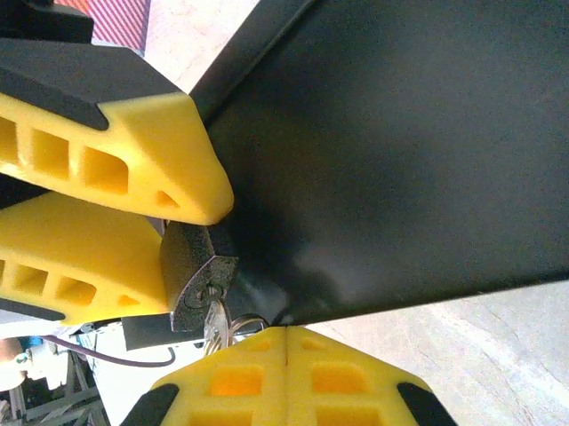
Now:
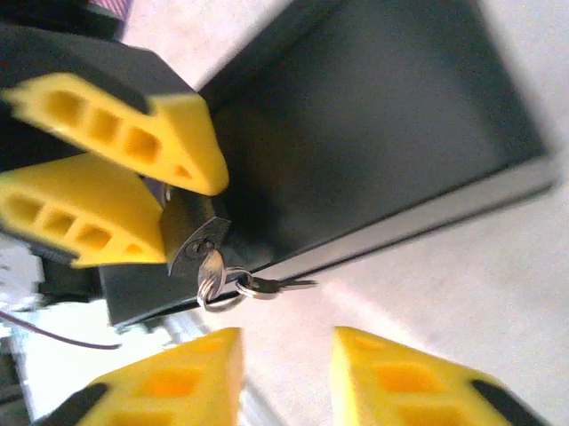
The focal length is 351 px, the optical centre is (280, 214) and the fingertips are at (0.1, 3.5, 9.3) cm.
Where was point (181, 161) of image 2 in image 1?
[161, 185]
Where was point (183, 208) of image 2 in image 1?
[180, 245]
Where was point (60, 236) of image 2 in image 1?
[38, 294]
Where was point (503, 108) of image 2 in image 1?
out of view
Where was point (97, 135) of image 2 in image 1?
[46, 166]
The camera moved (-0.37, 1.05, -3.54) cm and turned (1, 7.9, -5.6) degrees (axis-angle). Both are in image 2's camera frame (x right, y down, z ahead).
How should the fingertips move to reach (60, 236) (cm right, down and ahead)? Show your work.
Same point in image 1: (38, 294)
Lens distortion: small
With the camera's turn undone = (38, 294) rotated by (-1, -7.9, 5.6) degrees = (-51, 281)
Disparity in x = -51 - 60 = -111 px
Pixels from centre = -51 - 280 = -331 px
Depth = (focal length * move right - pixels from centre * move ahead) / disparity = (351 * (-0.37) - (-331) * (-3.54)) / (-111) = (-129.87 - 1171.74) / (-111) = -1301.61 / (-111) = 11.7 cm
Right of the camera = (x - centre x) * depth / focal length = (60 - 280) * 11.7 / 351 = -7.3 cm
Down from the camera = (y - centre y) * depth / focal length = (236 - 214) * 11.7 / 351 = 0.7 cm
Offset = (right, down, depth) - fingertips = (-7.3, 0.7, 11.7) - (0.1, 3.5, 9.3) = (-7.4, -2.8, 2.4) cm
If I closed now, would that point be between the fingertips? no
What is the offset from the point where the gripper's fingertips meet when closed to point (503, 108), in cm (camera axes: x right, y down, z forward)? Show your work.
Same point in image 1: out of view, so can't triangulate
Depth by eye: about 8.8 cm
Right of the camera = (x - centre x) * depth / focal length = (503 - 280) * 8.8 / 351 = 5.6 cm
Down from the camera = (y - centre y) * depth / focal length = (108 - 214) * 8.8 / 351 = -2.7 cm
Offset = (right, down, depth) - fingertips = (5.6, -2.7, 8.8) - (0.1, 3.5, 9.3) = (5.5, -6.2, -0.5) cm
If I closed now, would that point be between the fingertips? no
